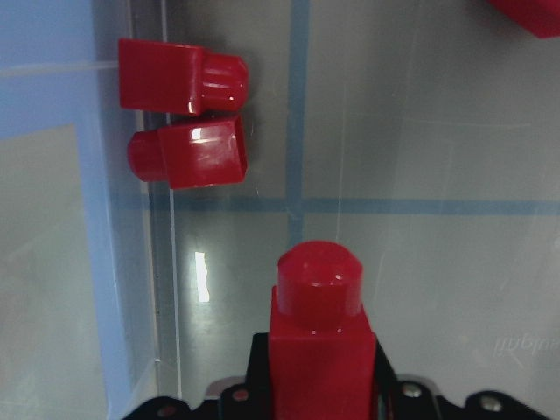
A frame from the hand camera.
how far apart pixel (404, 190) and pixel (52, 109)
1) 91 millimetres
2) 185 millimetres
2)
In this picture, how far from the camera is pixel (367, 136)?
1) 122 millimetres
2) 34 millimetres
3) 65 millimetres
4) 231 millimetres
4)
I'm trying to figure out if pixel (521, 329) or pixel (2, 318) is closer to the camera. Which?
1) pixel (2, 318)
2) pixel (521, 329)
1)
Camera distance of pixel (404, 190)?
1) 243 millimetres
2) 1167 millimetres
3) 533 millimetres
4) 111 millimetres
1)
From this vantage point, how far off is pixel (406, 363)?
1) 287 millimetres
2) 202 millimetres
1)
